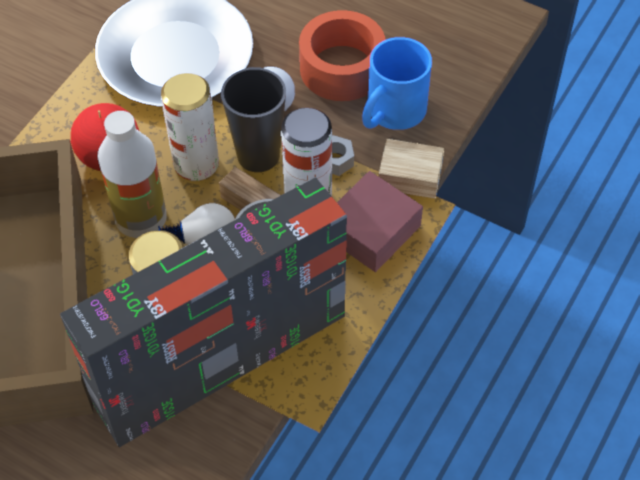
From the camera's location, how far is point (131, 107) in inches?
57.30

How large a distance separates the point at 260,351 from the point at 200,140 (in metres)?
0.25

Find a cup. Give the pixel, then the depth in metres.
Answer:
(255, 130), 1.322 metres

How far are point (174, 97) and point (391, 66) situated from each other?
290 mm

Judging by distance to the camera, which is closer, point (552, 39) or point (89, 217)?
point (89, 217)

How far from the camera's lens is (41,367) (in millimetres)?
1259

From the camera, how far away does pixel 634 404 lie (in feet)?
6.25

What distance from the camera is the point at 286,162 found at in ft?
4.26

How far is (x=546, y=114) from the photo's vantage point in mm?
1815

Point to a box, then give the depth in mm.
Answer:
[378,220], 1315 mm

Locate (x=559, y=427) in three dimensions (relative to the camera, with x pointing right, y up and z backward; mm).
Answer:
(373, -292, -1885)

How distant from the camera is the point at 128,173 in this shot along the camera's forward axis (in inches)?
49.33

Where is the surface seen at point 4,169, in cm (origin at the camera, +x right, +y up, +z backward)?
(-34.9, 7.8, -134.0)

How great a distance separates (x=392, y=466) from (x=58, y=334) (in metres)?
0.73

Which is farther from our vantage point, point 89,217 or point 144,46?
point 144,46

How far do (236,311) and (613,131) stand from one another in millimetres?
1256

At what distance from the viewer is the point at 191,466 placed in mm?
1202

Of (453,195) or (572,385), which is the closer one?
(572,385)

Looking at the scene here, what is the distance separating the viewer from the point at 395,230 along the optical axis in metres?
1.31
